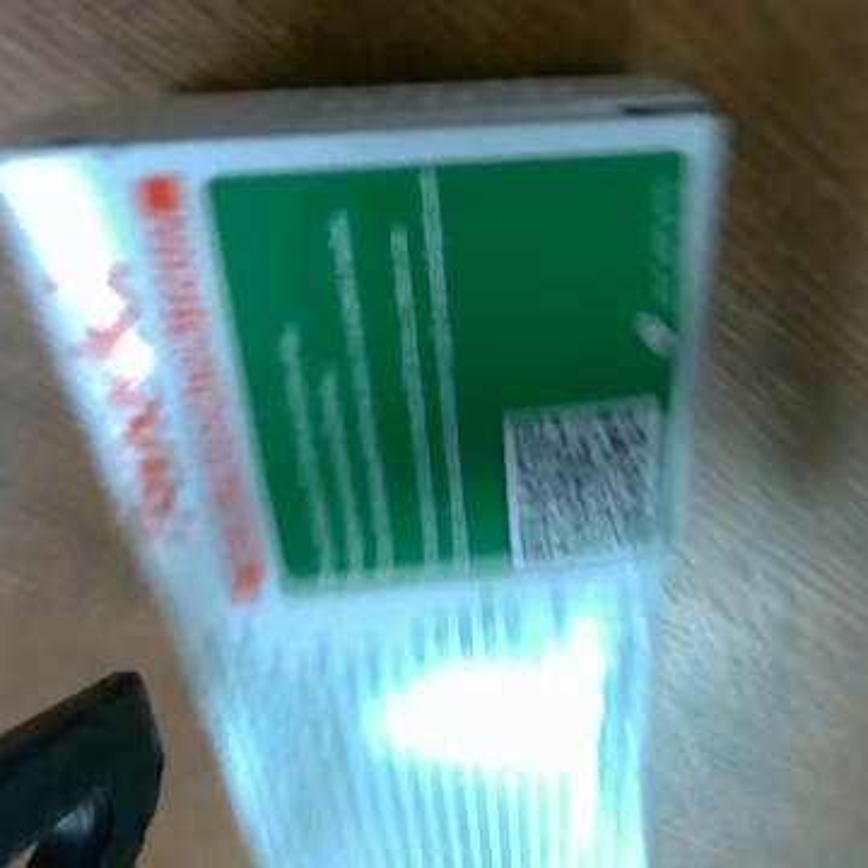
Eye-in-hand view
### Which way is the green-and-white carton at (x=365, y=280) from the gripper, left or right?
left

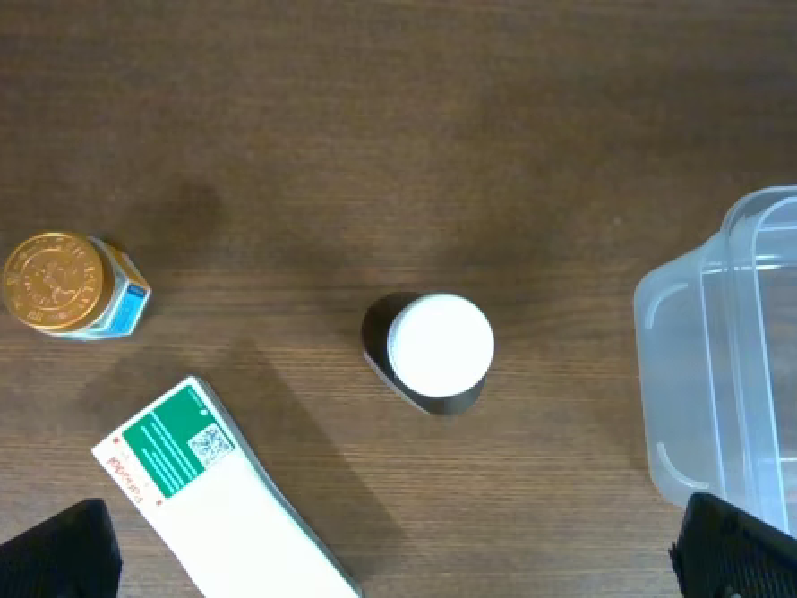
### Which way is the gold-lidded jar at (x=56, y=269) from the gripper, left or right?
left

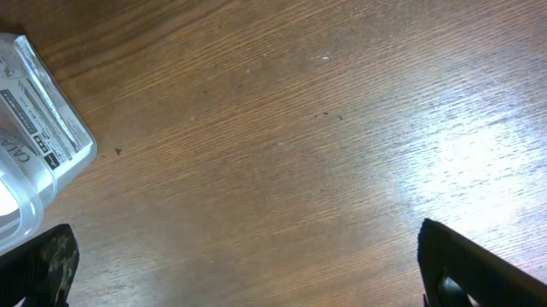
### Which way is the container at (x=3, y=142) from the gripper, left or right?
left

